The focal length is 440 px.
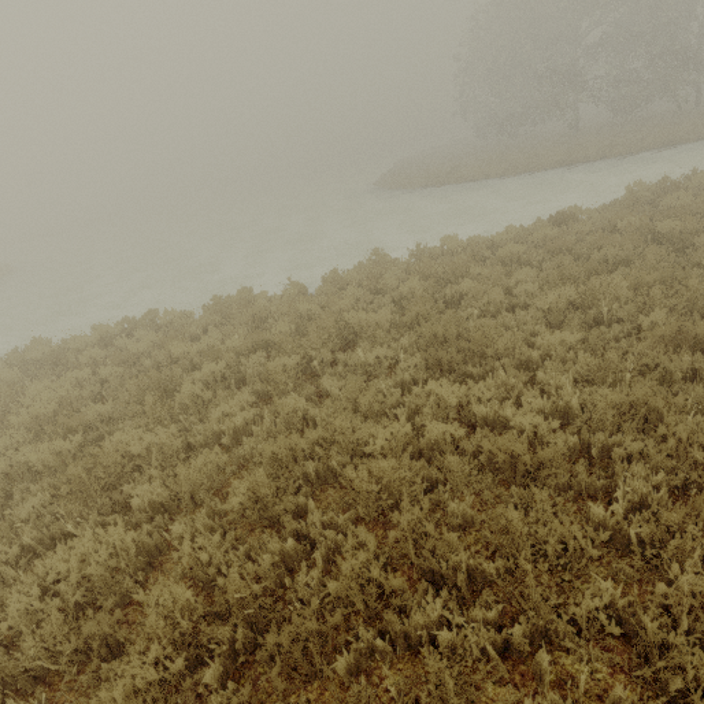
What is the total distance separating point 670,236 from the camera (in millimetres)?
9059

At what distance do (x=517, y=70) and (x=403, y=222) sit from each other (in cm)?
2261

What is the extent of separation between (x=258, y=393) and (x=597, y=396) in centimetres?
491

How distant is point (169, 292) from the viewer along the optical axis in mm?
17365

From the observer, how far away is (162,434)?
5.64m

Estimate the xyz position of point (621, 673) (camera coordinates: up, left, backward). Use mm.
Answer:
(-2148, -1796, -2798)

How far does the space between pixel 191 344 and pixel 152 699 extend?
6613mm

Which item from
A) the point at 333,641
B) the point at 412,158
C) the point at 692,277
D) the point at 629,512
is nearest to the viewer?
the point at 333,641

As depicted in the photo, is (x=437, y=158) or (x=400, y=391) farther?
(x=437, y=158)

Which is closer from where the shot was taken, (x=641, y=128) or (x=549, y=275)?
(x=549, y=275)

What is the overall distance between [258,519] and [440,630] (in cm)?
197

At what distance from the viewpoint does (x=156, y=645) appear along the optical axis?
299cm

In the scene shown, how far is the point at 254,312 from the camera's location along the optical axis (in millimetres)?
9897

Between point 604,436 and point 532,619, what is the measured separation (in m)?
2.24

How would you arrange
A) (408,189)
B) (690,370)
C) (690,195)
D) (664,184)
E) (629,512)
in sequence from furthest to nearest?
(408,189), (664,184), (690,195), (690,370), (629,512)

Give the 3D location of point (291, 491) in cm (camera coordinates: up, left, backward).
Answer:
(-150, 65, -460)

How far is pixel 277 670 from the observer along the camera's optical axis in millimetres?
2756

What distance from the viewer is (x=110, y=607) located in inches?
146

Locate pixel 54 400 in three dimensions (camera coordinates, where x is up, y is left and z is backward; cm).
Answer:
(-83, 498, -726)

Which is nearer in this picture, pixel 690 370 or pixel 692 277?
pixel 690 370

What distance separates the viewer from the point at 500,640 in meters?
2.98

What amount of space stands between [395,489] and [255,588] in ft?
5.17

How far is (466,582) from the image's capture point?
11.1 ft
